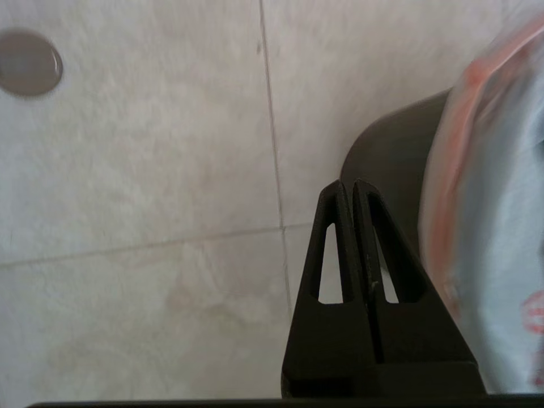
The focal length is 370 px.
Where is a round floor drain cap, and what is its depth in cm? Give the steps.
Position in the image: (23, 62)
Edge pixels: (7, 91), (39, 34)
Apparent size = sqrt((39 - 7)^2 + (91 - 34)^2) = 65 px
Physical size: about 6.1 cm
Depth = focal length * physical size / apparent size = 370 * 6.1 / 65 = 34.7 cm
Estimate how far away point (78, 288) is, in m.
0.376
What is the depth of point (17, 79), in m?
0.341
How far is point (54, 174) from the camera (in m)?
0.358
